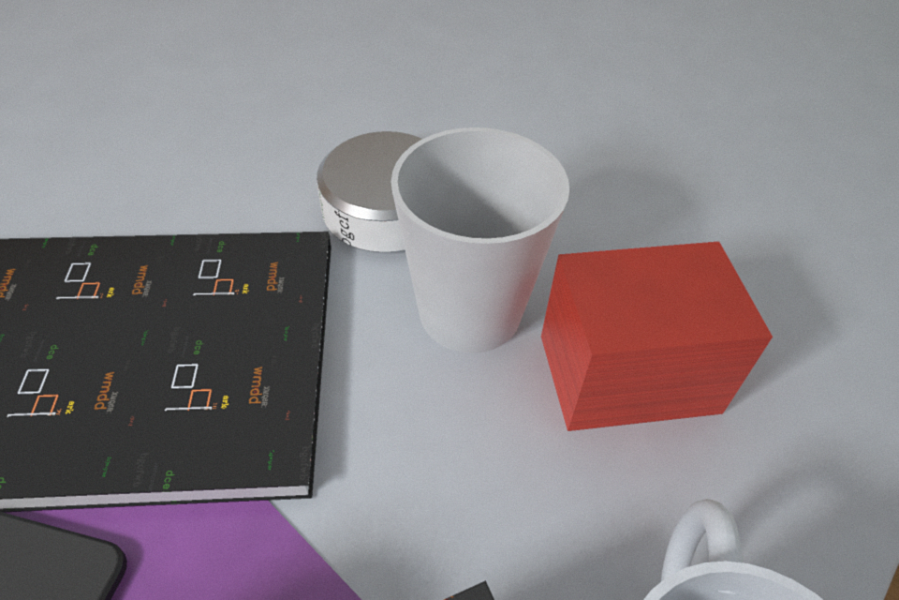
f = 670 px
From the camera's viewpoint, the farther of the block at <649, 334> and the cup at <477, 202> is the cup.
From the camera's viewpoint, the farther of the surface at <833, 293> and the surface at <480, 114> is the surface at <480, 114>.
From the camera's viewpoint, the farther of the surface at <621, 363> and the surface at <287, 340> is the surface at <287, 340>.
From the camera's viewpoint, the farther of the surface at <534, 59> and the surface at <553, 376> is the surface at <534, 59>.
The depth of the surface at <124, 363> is 34.0 centimeters.
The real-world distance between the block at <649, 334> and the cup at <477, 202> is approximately 12.3 centimeters.
